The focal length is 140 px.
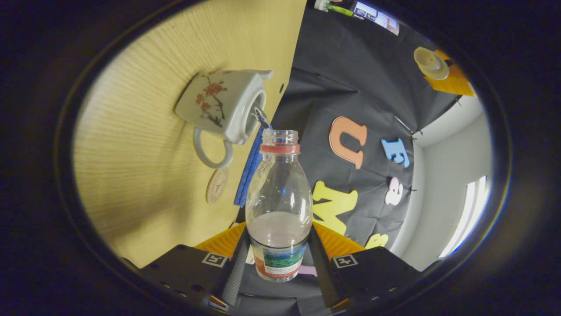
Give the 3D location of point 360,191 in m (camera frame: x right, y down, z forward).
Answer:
(0.505, 0.221, 0.800)

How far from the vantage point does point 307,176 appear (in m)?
0.747

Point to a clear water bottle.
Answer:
[279,193]

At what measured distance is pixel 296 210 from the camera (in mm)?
104

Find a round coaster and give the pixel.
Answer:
(217, 186)

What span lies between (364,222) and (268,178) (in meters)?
0.985

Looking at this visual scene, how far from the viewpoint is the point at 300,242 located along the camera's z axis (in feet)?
0.344

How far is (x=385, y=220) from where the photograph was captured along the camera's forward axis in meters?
0.804

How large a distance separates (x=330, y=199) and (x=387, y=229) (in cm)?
72.8

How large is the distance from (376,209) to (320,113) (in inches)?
34.34

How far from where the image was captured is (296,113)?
0.802 meters

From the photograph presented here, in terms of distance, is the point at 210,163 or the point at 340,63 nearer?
the point at 210,163

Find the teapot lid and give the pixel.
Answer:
(431, 63)

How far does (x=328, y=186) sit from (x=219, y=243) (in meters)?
0.743

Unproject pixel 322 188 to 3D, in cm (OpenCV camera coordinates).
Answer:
(22.1, 17.5, 74.8)

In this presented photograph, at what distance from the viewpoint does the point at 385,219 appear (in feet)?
2.651

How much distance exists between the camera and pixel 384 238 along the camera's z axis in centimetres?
76.6

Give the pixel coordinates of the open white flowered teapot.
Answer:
[219,103]

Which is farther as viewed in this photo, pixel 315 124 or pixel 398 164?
pixel 398 164

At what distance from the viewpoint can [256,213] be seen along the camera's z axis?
4.17 inches

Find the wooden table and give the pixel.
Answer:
[131, 175]

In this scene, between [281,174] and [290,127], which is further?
[290,127]
